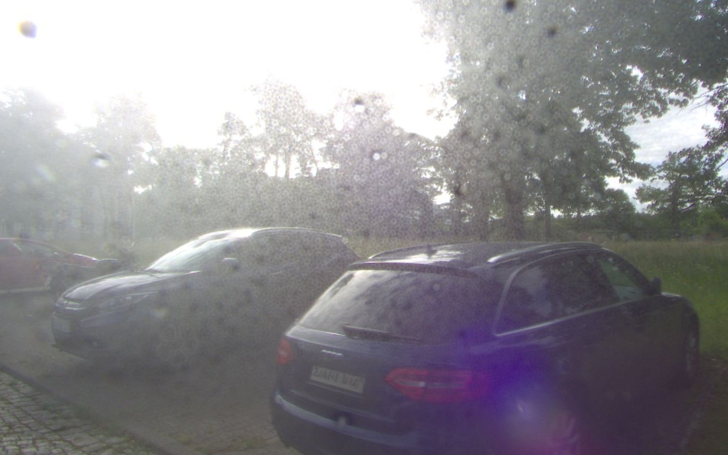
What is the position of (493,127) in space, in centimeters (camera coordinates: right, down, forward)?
(605, -446, 2363)

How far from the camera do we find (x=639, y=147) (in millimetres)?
26213

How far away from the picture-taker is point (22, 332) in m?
8.71

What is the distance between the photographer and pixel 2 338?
327 inches

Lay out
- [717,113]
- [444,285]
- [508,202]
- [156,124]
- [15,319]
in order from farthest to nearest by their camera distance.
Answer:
[156,124], [508,202], [717,113], [15,319], [444,285]

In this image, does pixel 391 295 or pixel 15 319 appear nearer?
pixel 391 295

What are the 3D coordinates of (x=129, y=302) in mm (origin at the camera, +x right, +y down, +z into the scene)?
(-2494, 780, 5842)

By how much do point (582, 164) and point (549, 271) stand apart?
28.7 m

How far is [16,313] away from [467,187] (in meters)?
18.2

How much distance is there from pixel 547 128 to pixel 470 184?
10.2 m

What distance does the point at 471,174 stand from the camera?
28.6 m

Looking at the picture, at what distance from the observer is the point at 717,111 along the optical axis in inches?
743

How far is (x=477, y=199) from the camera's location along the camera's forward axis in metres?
23.7

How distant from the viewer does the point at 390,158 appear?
6174cm

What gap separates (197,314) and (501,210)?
92.6ft

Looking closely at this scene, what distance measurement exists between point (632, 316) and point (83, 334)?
5.33 m

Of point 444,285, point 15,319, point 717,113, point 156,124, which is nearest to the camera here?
point 444,285

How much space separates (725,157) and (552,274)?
56.5ft

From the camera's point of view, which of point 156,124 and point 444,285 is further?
point 156,124

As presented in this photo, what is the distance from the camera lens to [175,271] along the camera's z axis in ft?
21.5

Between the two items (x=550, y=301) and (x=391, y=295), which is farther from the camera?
(x=391, y=295)

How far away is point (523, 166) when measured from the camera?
2641cm

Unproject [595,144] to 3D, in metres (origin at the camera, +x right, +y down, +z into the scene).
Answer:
(12.98, -4.47, 27.80)
